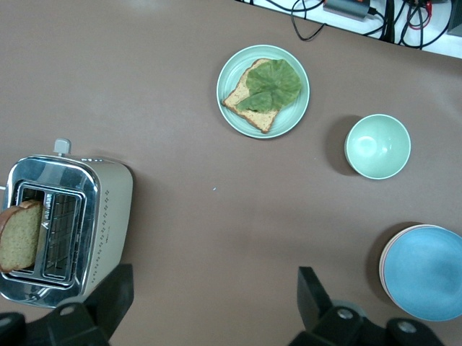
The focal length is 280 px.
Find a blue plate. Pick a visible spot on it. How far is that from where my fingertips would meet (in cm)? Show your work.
Where the fingertips would meet: at (215, 281), depth ~ 16.4 cm
Blue plate: at (422, 262), depth ~ 62.2 cm
Forward = object depth - fingertip depth = 62.2 - 16.4 = 45.8 cm
Right of the fingertips ~ 43.6 cm
Down from the fingertips ~ 13.3 cm
Total distance = sqrt(forward**2 + right**2 + down**2) = sqrt(45.8**2 + 43.6**2 + 13.3**2) = 64.6 cm
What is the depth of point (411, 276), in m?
0.62
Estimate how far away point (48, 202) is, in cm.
45.1
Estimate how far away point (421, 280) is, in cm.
62.2
